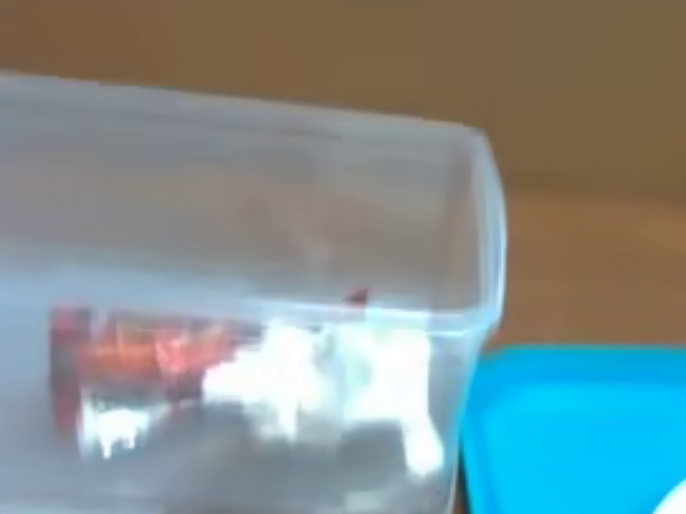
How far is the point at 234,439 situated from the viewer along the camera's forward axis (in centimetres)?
29.5

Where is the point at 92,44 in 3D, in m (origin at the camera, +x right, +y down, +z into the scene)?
(-0.161, -0.140, 0.596)

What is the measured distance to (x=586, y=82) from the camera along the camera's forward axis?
0.577 m

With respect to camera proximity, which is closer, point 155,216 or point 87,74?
point 155,216

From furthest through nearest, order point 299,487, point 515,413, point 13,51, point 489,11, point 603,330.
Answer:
1. point 13,51
2. point 489,11
3. point 603,330
4. point 515,413
5. point 299,487

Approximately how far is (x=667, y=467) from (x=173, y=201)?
10.91 inches

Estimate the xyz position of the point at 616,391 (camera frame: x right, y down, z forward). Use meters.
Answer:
(0.135, 0.066, 0.389)

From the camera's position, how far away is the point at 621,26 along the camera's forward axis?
55.6cm

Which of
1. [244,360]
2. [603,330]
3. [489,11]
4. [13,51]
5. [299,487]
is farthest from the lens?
[13,51]

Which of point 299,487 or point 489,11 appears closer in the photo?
point 299,487

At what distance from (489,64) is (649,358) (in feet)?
0.873

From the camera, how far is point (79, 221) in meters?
0.458

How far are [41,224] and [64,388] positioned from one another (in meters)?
0.190

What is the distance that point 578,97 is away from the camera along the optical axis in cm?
58.2

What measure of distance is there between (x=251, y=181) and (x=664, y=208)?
328mm

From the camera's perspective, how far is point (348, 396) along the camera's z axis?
278 millimetres

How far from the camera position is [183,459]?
11.93 inches

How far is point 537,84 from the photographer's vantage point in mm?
581

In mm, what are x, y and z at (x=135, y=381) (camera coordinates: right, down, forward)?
(-66, 41, 284)

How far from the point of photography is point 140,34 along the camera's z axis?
589 mm

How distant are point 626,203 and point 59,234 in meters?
0.384

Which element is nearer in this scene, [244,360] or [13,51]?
[244,360]

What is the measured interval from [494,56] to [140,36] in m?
0.237
